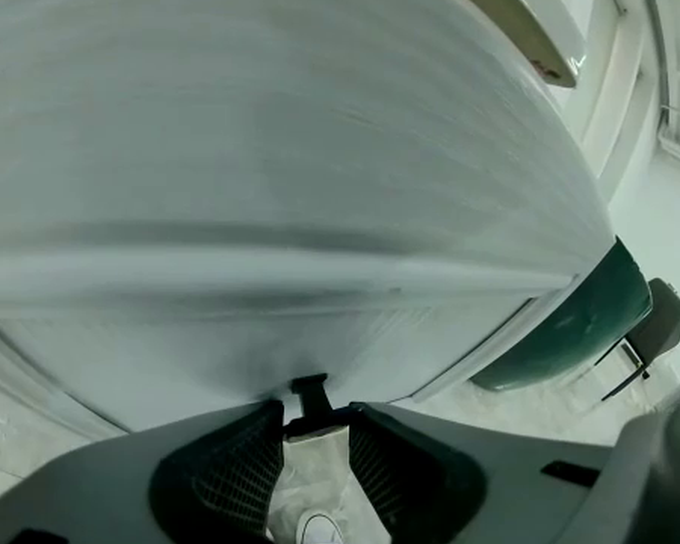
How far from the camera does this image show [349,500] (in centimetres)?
38.3

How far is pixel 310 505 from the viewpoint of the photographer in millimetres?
352

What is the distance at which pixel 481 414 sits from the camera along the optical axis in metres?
0.695

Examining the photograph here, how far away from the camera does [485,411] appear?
2.325ft
